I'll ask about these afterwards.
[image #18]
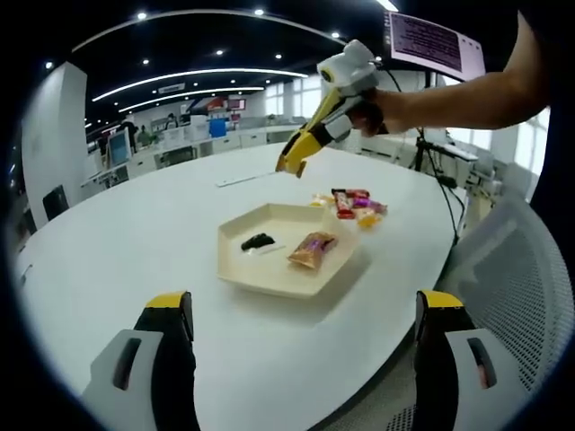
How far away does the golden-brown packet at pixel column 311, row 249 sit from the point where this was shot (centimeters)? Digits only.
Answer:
26.2
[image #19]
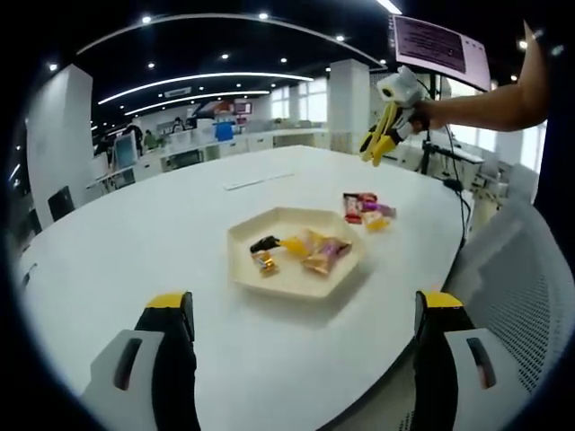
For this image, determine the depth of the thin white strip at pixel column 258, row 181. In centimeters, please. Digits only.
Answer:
61.8
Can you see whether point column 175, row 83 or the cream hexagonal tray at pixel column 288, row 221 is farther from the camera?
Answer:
point column 175, row 83
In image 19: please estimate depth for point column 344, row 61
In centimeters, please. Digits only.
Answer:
341.9
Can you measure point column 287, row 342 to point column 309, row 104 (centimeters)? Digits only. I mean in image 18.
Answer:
616.6
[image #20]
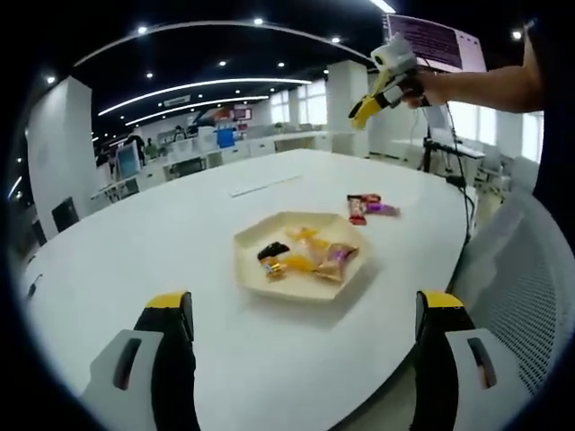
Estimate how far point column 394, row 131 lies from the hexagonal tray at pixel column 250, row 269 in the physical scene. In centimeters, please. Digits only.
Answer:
505.3
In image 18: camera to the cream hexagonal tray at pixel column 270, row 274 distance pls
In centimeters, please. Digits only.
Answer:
24.4
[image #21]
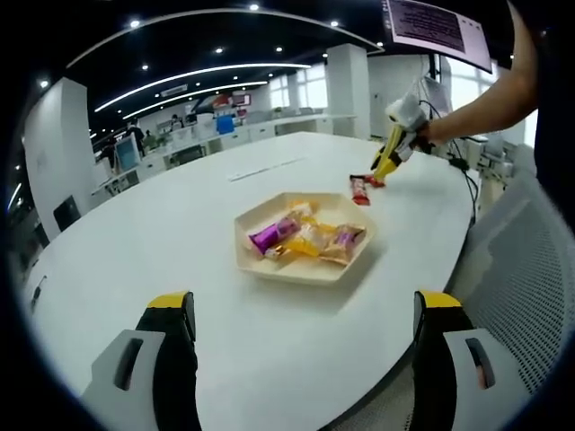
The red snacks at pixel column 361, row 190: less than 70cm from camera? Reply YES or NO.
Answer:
YES.
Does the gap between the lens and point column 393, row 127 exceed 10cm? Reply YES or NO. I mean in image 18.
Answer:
YES.
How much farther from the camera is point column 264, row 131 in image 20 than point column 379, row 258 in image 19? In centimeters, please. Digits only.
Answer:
395.5
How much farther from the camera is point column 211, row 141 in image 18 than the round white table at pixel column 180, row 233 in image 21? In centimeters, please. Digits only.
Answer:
182.2
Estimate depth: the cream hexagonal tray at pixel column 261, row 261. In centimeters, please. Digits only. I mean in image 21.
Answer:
25.4
